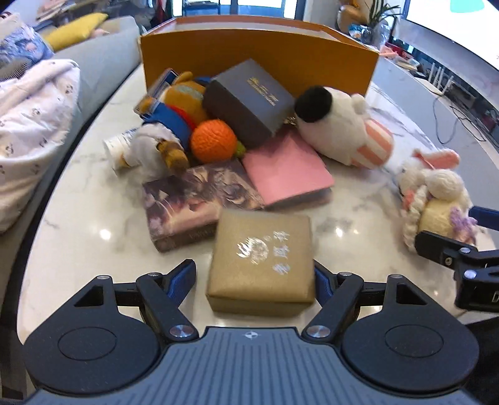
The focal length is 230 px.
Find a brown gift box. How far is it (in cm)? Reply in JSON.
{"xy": [262, 263], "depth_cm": 11.1}
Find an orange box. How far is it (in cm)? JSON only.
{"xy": [304, 55], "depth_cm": 18.9}
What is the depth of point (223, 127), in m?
0.164
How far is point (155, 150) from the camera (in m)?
0.146
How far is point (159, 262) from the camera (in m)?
0.152
